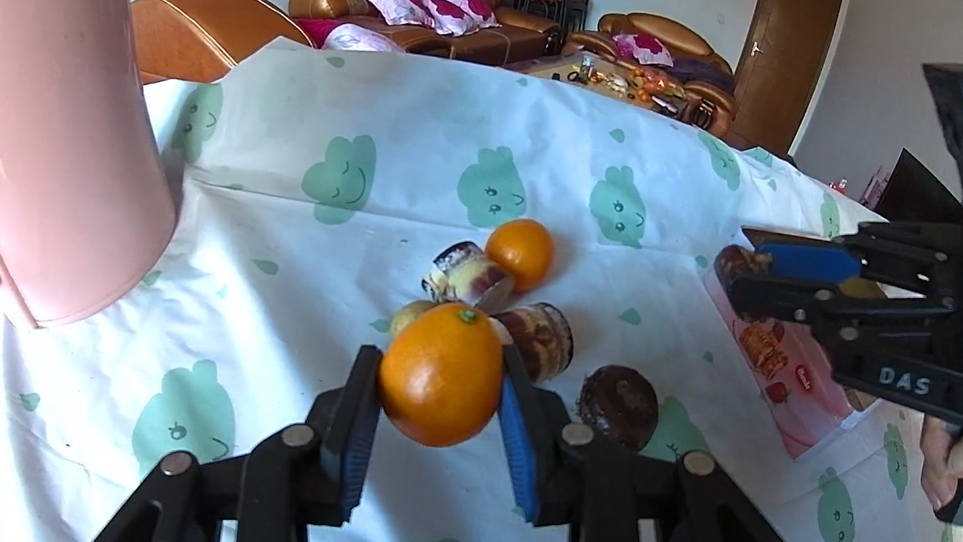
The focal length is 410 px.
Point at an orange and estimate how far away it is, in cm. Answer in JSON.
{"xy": [439, 375], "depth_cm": 9.4}
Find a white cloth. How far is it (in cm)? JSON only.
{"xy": [264, 296], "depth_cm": 17.1}
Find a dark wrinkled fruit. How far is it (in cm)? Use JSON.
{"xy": [618, 399], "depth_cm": 14.1}
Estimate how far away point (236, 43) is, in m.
0.832
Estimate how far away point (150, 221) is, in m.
0.186
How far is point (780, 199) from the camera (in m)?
0.274
